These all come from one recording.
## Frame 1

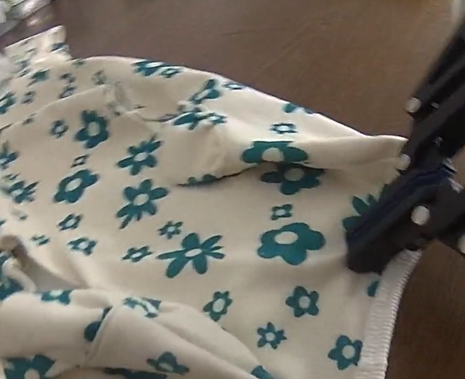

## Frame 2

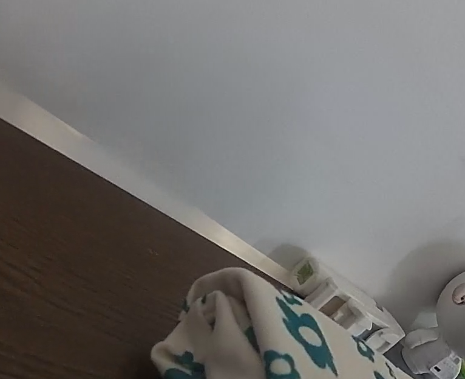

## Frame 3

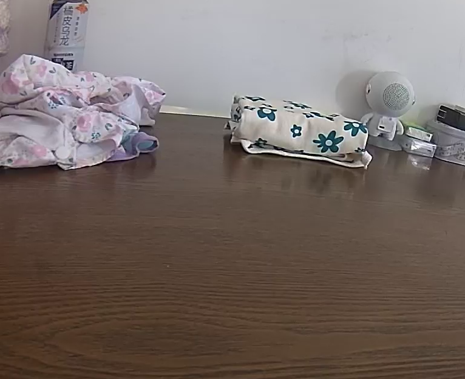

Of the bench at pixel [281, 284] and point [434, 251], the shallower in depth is the bench at pixel [281, 284].
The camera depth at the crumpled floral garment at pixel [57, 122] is 42.4cm.
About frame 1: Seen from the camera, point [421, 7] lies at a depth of 37.2cm.
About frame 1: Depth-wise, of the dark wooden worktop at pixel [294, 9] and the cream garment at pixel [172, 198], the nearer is the cream garment.
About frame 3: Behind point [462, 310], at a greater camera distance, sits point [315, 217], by 11.1cm.
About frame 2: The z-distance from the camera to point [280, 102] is 27.0cm.
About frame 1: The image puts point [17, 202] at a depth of 24.0cm.
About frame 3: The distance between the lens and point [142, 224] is 31.4cm.
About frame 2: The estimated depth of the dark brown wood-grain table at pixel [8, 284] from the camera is 15.0cm.
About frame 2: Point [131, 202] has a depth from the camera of 26.2cm.
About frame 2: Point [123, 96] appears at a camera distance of 25.1cm.
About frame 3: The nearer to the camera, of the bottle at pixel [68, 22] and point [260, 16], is the bottle at pixel [68, 22].
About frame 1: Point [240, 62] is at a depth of 31.6cm.
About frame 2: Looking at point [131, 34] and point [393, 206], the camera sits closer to point [131, 34].
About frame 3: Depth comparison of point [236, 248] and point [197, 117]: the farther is point [197, 117].
